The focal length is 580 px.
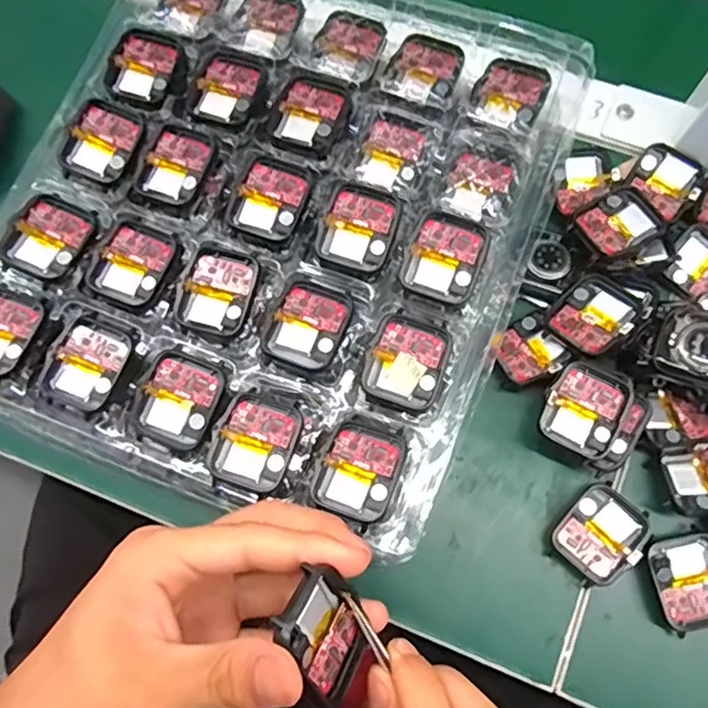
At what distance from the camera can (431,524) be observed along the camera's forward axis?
30.1 cm

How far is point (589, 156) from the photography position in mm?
347

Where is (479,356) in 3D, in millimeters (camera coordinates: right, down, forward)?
(65, 2, 297)

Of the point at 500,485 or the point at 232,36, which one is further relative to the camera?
the point at 232,36

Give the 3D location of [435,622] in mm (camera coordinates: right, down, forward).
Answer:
(42, 138, 288)

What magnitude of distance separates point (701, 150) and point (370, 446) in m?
0.251

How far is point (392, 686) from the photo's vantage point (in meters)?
0.209

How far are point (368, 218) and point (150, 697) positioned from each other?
0.228m

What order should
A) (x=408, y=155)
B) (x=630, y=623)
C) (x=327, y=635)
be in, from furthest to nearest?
1. (x=408, y=155)
2. (x=630, y=623)
3. (x=327, y=635)

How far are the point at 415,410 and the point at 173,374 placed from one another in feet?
0.386

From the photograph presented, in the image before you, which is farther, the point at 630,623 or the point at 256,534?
the point at 630,623

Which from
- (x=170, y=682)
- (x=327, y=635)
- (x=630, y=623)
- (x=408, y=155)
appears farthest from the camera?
(x=408, y=155)

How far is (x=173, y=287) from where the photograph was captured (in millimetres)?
296

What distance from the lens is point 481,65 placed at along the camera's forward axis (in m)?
0.334

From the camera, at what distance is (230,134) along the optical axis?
0.326 metres

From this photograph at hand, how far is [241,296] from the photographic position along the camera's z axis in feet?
0.960

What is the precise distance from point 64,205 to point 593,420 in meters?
0.296

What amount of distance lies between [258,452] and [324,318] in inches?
2.84

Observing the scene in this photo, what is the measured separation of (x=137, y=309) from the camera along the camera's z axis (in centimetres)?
29.6

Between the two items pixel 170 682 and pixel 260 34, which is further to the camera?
pixel 260 34

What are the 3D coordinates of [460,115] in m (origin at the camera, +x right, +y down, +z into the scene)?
(0.058, -0.128, 0.321)

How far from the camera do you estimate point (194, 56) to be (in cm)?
34.4

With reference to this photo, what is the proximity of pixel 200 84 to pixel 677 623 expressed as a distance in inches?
14.86
